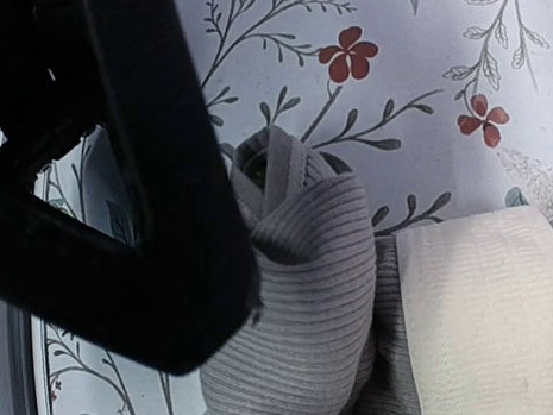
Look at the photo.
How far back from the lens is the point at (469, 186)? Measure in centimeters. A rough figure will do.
From where the picture was taken, the point at (469, 186) is about 10 centimeters away.
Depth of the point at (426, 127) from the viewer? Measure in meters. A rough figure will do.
Measured from the camera, the point at (426, 127) is 0.11 meters away.
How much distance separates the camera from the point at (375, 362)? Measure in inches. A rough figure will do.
Looking through the camera, the point at (375, 362) is about 3 inches away.
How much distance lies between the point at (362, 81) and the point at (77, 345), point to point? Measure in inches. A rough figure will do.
The distance separating the point at (362, 81) and the point at (77, 345) is roughly 6 inches.
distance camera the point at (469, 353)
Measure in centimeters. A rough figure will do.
The distance between the lens and the point at (469, 353) is 7 centimeters.
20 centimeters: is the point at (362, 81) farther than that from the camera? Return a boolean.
false
